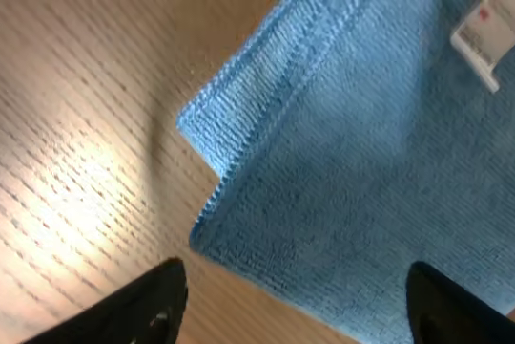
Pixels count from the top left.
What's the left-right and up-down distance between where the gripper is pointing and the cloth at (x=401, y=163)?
4.6 cm to the right / 1.9 cm up
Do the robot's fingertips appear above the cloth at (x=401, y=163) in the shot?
no
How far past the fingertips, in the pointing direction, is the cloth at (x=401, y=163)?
5.1 cm
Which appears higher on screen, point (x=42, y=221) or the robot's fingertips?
point (x=42, y=221)
